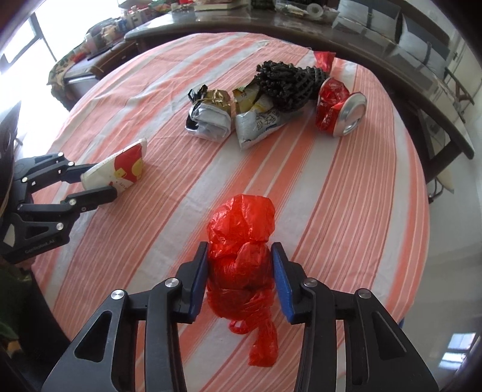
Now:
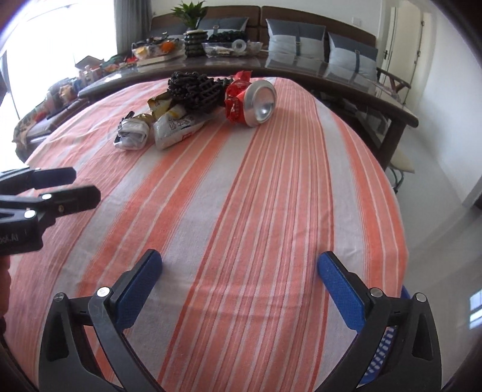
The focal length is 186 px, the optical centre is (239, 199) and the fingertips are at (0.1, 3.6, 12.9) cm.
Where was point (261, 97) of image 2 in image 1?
[355, 114]
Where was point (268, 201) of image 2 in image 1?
[337, 237]
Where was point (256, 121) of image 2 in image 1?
[342, 133]
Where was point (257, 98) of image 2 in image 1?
[352, 115]
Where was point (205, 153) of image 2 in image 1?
[289, 163]
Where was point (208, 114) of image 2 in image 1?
[296, 112]
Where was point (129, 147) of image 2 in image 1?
[206, 137]
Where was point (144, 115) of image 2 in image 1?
[226, 103]
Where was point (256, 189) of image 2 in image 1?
[330, 222]
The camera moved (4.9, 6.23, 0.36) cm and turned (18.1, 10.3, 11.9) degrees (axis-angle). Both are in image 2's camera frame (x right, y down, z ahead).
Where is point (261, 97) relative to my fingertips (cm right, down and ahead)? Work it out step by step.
Same point in image 1: (355, 114)
Lens distortion: too large to triangulate
Depth by eye ~ 19.4 cm
Right of the camera ~ 2.6 cm
Down from the camera ~ -11.9 cm
From the fingertips = (right, down, depth) - fingertips = (2.6, -11.9, 19.4) - (0.1, 3.6, 12.9) = (2.5, -15.5, 6.5) cm
Would the fingertips close on that exact spot? no
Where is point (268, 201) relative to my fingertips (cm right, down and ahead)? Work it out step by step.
Same point in image 1: (337, 237)
Lens distortion: significant, but it mostly cancels in the depth
Without the rotation = (337, 237) rotated by (-18.1, -10.3, -11.9) degrees = (317, 279)
Shift in y = 279 - 201 = 78 px
Pixels from centre = 279 - 199 = 80 px
Depth = (focal length * move down - pixels from centre * move ahead) / shift = (186 * 6.23 - 80 * 0.36) / 78 = (1158.78 - 28.8) / 78 = 1129.98 / 78 = 14.5 cm
Right of the camera = (x - centre x) * depth / focal length = (268 - 239) * 14.5 / 186 = 2.3 cm
Down from the camera = (y - centre y) * depth / focal length = (201 - 199) * 14.5 / 186 = 0.2 cm
From the fingertips = (right, down, depth) - fingertips = (2.3, 0.2, 14.5) - (0.1, 3.6, 12.9) = (2.2, -3.4, 1.6) cm
Would the fingertips close on that exact spot? no
